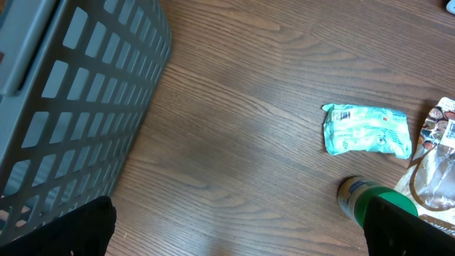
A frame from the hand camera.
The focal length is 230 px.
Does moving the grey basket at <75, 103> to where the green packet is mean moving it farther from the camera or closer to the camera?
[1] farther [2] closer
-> [1]
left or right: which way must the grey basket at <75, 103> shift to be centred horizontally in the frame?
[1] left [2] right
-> [2]
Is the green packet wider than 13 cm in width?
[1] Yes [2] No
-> [2]
